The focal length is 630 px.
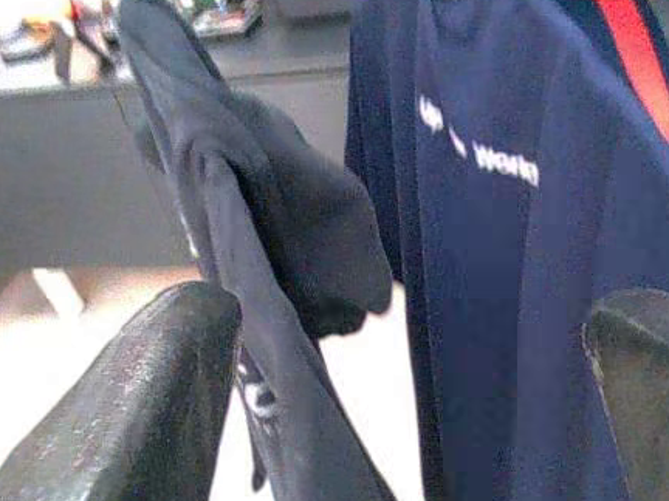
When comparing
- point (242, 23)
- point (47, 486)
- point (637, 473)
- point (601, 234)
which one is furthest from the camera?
point (242, 23)

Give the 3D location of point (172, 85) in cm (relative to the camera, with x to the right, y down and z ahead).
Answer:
(-6.5, -6.6, 25.8)

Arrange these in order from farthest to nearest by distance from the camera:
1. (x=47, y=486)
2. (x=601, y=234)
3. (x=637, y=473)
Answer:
(x=601, y=234), (x=637, y=473), (x=47, y=486)

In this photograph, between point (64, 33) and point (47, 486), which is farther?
point (64, 33)

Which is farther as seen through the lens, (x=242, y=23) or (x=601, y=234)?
(x=242, y=23)

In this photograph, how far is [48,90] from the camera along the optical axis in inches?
36.37

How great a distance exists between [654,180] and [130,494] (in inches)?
6.96

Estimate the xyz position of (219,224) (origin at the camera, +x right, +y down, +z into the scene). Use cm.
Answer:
(-4.6, -1.0, 25.6)

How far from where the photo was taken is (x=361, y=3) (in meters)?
0.36

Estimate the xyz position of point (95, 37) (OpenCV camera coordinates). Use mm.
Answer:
(-365, -326, 988)

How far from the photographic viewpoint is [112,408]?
0.06 m

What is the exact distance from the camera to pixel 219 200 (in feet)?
0.83

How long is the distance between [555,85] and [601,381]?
148 mm

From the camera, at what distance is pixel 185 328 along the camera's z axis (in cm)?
7.7

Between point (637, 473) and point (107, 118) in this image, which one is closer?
point (637, 473)

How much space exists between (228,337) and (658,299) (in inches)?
2.48

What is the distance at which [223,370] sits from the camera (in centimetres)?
8.7

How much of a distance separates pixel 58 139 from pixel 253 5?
0.36 meters

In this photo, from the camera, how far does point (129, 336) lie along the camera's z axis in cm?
7.6

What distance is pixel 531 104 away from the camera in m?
0.24

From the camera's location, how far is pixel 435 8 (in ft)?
0.84

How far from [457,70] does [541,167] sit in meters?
0.06
